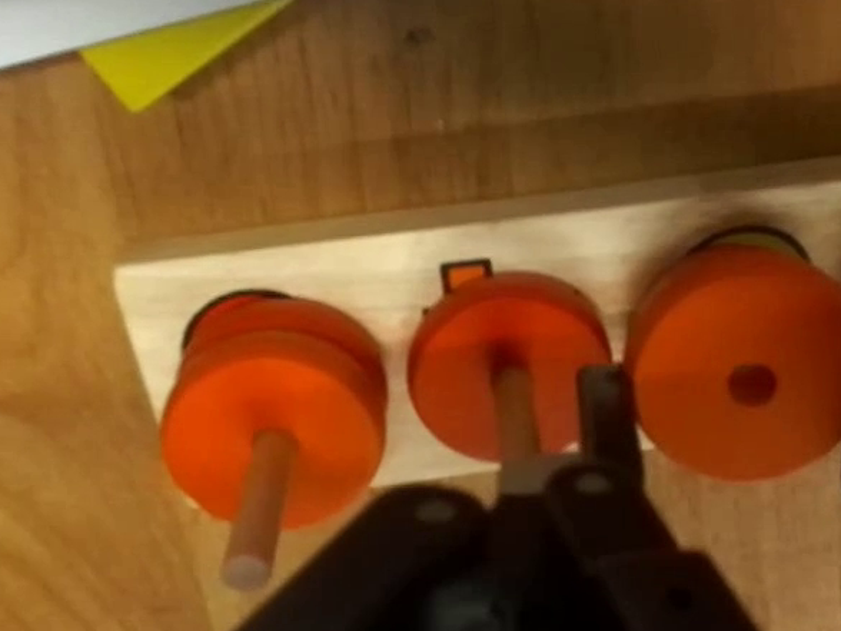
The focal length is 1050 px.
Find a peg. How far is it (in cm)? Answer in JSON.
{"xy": [515, 414], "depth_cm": 17.2}
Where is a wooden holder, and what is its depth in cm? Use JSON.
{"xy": [594, 242], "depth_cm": 18.4}
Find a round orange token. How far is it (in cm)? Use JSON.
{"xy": [744, 326], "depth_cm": 15.7}
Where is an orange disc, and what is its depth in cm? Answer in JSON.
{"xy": [458, 371], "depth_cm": 18.3}
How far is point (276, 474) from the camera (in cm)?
16.4
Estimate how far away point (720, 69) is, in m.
0.185
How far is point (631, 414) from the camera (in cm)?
14.8
